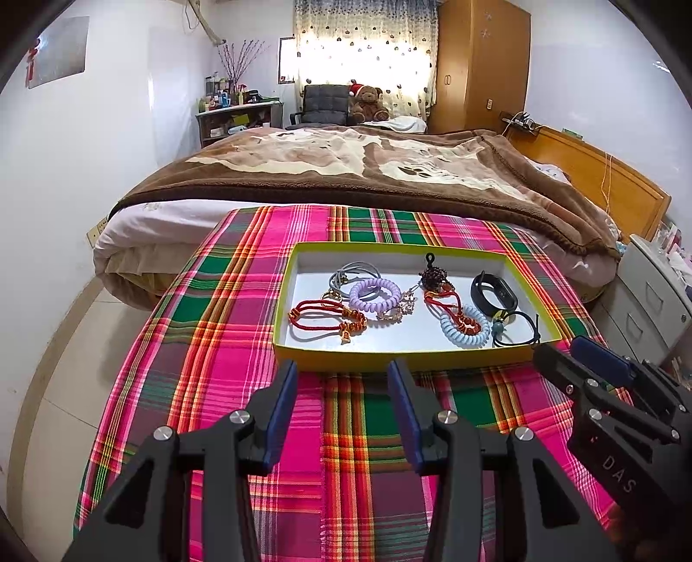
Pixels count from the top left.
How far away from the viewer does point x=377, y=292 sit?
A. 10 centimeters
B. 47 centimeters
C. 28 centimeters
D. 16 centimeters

C

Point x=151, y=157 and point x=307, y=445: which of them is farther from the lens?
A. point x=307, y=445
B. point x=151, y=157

B

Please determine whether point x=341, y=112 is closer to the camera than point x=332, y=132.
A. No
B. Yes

A

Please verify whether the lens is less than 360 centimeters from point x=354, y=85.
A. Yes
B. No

A

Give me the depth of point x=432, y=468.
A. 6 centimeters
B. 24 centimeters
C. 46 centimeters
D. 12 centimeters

A

